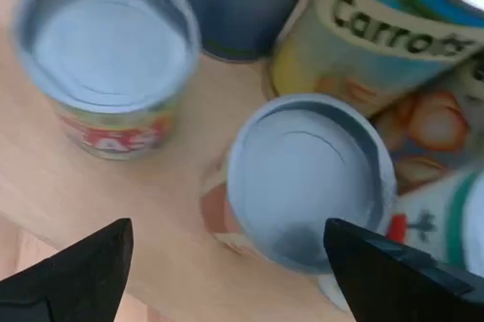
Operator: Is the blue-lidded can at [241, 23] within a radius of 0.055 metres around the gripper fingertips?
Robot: nope
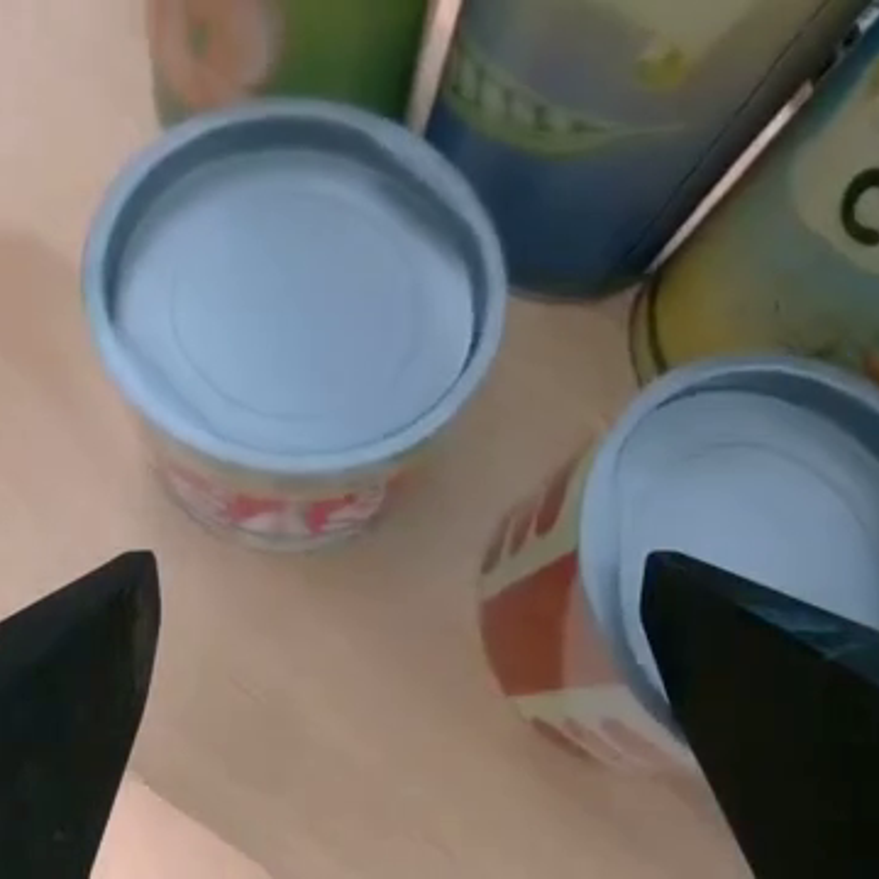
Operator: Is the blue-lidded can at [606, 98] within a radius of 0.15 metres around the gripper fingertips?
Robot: yep
